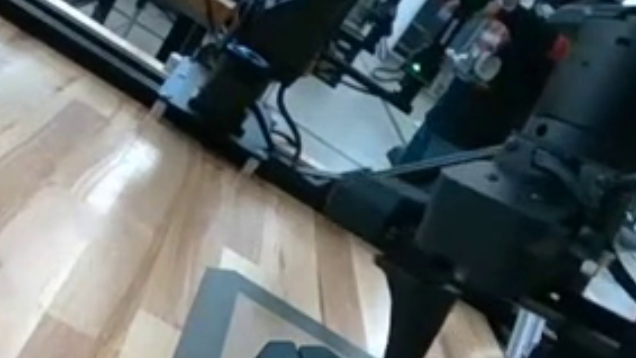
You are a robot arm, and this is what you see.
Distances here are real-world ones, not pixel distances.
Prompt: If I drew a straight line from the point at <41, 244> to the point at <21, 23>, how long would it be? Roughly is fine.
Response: 41 cm

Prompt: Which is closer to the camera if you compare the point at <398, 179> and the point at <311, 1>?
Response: the point at <398, 179>

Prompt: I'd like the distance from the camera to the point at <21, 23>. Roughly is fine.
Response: 75 cm

